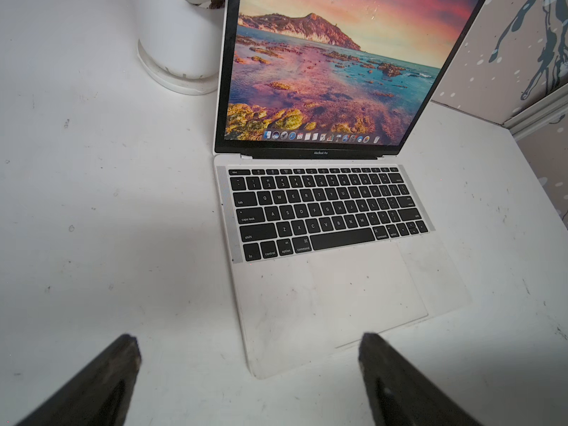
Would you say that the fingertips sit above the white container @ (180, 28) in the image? no
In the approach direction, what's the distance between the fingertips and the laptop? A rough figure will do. roughly 228 millimeters
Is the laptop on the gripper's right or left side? right
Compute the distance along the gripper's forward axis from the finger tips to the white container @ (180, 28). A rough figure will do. roughly 223 millimeters
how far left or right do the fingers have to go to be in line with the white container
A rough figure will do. 69 millimeters to the left
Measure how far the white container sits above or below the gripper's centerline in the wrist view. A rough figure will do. 129 millimeters up
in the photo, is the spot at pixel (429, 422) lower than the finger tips yes
